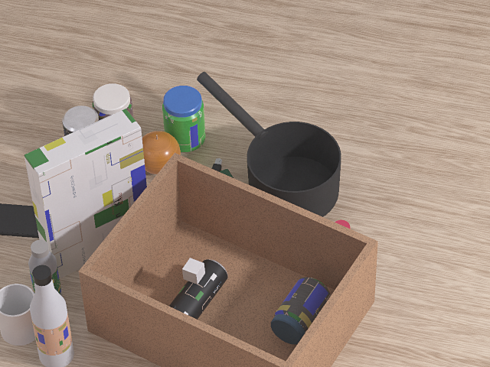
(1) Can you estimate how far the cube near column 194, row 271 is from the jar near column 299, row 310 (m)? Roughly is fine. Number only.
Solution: 0.2
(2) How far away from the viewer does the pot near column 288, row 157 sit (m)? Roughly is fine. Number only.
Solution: 3.3
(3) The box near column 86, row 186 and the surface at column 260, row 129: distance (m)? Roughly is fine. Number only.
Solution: 0.4
